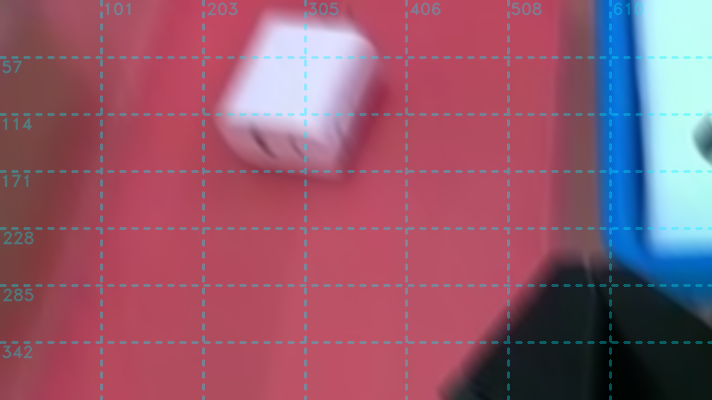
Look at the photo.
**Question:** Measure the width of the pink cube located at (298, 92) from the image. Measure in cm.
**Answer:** 4.4 centimeters.

